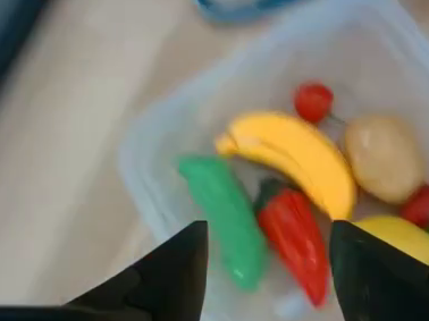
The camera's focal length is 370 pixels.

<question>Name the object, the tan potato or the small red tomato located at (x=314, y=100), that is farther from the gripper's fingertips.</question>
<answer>The small red tomato</answer>
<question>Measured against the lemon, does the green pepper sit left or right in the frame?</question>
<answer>Left</answer>
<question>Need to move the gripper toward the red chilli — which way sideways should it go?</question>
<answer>Right</answer>
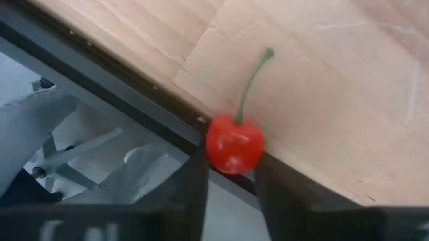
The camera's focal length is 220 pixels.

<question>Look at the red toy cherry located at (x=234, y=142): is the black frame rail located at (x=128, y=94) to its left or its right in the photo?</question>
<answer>Left</answer>
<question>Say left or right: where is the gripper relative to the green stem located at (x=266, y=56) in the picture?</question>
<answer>Left</answer>
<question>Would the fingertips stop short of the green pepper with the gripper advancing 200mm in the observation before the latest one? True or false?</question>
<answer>False</answer>
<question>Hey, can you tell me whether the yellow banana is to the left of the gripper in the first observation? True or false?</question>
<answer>False</answer>
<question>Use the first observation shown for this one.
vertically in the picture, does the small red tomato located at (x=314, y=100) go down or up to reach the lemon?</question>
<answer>Down</answer>
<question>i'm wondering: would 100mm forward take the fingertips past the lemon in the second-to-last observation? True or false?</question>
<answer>True</answer>
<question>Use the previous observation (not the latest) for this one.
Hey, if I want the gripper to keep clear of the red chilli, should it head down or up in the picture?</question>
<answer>Up</answer>
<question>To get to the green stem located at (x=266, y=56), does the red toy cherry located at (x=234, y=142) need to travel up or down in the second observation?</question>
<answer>Up</answer>
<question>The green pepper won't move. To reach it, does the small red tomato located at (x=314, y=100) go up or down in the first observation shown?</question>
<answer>Down</answer>
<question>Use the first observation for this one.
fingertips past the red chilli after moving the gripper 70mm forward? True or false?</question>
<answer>False</answer>
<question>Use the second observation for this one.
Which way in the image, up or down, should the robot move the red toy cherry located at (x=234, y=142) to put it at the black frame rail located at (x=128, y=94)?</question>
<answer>Up</answer>
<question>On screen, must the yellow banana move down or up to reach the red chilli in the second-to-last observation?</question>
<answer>Down</answer>
